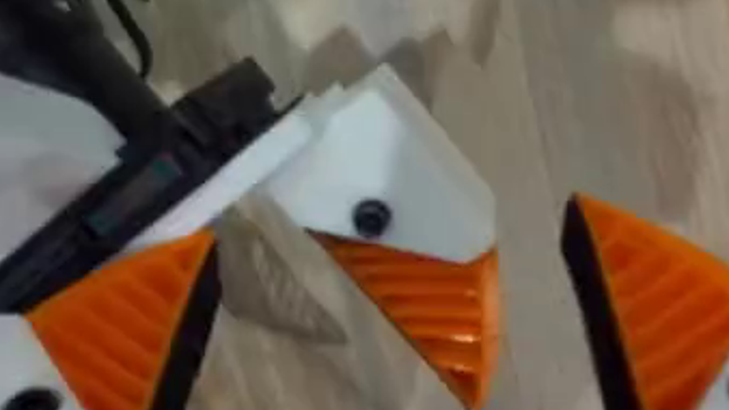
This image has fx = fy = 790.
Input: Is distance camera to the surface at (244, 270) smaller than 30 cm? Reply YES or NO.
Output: NO
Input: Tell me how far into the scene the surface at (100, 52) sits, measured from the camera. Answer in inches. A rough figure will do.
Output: 9 in
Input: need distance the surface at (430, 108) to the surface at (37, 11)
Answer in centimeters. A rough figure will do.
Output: 20 cm
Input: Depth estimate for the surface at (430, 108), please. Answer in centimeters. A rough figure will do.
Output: 37 cm
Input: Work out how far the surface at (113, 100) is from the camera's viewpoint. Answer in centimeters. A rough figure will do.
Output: 21 cm
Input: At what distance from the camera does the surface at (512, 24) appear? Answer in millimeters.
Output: 355 mm
